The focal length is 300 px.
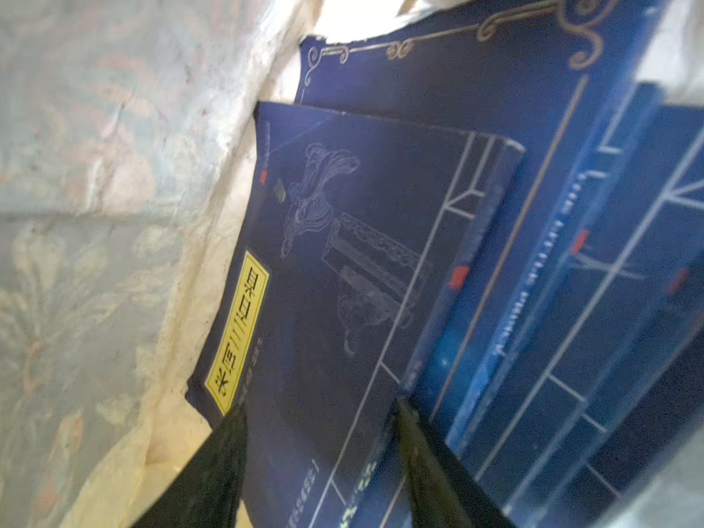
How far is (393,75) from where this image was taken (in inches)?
4.59

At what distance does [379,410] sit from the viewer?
3.94 inches

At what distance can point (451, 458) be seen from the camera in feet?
0.250

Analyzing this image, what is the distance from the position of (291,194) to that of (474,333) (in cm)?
9.7

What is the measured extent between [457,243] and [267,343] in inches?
4.09

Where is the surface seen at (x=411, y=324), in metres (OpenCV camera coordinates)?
(0.018, 0.017, 0.094)

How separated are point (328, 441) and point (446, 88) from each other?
125mm

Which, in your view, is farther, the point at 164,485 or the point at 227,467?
the point at 164,485

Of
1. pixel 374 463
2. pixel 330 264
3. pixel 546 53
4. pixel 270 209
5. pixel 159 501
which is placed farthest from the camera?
pixel 270 209

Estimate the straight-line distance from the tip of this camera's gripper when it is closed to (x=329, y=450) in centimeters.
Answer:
2.4

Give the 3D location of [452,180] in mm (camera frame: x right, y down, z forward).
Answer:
(29, -23, 89)

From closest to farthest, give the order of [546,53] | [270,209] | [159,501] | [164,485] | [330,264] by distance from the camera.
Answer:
[159,501] < [546,53] < [330,264] < [270,209] < [164,485]

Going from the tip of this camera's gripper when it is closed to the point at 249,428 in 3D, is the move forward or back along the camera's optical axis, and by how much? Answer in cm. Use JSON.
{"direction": "forward", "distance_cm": 5.1}

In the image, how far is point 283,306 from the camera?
0.465 ft

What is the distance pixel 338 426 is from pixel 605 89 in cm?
11.9

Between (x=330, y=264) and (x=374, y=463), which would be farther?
(x=330, y=264)

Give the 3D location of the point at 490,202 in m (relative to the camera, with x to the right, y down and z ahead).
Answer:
(0.037, -0.016, 0.083)

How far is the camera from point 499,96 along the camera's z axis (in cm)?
8.8

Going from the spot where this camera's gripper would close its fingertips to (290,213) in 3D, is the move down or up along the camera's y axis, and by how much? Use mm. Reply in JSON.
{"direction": "up", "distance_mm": 72}

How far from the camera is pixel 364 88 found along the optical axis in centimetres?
12.5

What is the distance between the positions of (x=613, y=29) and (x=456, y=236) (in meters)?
0.053

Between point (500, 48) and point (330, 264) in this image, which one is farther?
point (330, 264)

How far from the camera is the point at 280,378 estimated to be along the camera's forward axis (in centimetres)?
13.6

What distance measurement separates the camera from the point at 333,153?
0.402 ft

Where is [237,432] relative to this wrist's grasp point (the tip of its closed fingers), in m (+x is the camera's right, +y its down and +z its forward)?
(-0.025, -0.005, -0.015)

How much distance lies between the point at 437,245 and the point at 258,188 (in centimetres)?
11.0

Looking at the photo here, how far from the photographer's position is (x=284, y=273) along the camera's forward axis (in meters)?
0.143
